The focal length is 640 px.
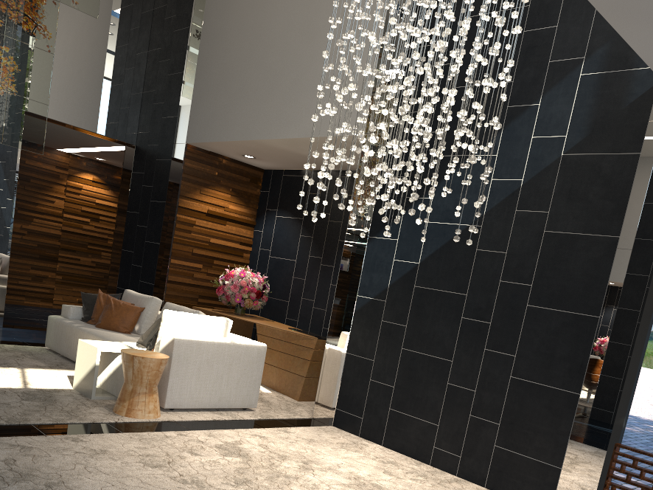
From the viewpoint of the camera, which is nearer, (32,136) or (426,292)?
(426,292)

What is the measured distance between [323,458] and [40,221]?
8.81 metres

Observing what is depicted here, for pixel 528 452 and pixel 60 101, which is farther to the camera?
pixel 60 101

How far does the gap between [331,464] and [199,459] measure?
1043mm

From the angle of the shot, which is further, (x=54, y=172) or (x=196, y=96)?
(x=54, y=172)

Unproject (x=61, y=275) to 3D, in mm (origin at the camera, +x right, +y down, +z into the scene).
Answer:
(-4903, 574, 11975)

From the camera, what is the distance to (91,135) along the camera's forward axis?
964 cm

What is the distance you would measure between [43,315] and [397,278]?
723 cm

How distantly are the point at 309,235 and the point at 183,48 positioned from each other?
2.94m

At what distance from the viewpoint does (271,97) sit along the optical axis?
7582 mm

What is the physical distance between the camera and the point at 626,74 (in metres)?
4.70

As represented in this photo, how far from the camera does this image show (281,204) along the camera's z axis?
9229 millimetres

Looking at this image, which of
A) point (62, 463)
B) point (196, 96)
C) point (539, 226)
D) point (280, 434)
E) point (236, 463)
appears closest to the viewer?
point (62, 463)

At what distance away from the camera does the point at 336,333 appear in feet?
20.4

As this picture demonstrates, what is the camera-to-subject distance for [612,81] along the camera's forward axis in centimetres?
476

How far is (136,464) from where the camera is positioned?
387 cm

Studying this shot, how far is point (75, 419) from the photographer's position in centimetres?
466

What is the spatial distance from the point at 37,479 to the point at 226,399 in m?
2.58

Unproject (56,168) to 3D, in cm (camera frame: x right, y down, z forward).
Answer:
(-479, -130, 1189)

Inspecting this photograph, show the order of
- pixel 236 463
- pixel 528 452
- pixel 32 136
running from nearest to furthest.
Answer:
pixel 236 463
pixel 528 452
pixel 32 136

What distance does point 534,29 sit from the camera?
5.31 meters

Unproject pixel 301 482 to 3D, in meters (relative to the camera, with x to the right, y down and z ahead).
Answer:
(-0.18, 1.58, 4.09)

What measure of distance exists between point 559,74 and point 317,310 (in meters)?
4.29
